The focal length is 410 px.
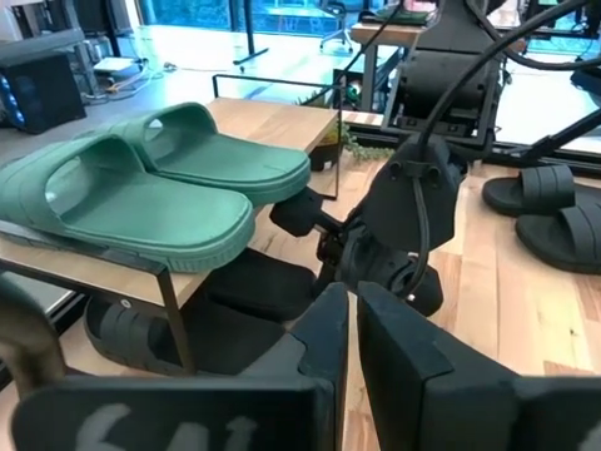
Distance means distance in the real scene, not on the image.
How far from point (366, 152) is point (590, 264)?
1.392 ft

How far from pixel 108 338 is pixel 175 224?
17.0 cm

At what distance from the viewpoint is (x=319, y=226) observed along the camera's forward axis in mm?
379

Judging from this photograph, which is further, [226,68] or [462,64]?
[226,68]

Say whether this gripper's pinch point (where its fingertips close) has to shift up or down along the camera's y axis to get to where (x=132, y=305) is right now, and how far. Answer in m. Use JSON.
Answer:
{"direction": "down", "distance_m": 0.035}

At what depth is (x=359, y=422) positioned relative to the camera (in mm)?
355

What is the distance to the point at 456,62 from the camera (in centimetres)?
30.3

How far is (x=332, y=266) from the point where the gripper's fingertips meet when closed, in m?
0.28

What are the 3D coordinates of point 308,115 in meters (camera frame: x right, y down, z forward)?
(0.012, -0.152, 0.565)

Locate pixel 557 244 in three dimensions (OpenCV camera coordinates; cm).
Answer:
(33.9, 2.6, 51.6)

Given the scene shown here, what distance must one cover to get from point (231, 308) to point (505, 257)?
0.37m

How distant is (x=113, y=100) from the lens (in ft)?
11.60

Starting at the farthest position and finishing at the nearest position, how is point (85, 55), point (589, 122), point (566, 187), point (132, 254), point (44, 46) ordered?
1. point (85, 55)
2. point (44, 46)
3. point (589, 122)
4. point (566, 187)
5. point (132, 254)

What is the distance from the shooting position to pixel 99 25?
4045mm

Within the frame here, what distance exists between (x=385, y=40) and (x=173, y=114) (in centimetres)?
182.3

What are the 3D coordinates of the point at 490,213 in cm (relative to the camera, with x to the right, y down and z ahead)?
(29.7, -1.9, 62.2)

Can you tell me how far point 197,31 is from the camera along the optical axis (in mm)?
5006

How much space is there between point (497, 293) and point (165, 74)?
4.27 metres

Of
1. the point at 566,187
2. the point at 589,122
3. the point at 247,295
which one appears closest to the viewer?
the point at 247,295

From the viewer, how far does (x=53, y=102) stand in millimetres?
3048

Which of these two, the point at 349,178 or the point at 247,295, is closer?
the point at 247,295

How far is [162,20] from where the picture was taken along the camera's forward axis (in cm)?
493.2

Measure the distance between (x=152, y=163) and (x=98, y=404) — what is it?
0.37 meters

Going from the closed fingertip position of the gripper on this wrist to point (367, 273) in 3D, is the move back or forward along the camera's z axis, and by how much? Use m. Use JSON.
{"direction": "forward", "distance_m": 0.213}

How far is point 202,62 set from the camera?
13.895 ft

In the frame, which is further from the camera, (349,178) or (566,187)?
(349,178)

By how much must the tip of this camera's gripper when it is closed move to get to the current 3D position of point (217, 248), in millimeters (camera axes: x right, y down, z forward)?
(-73, -4, 178)
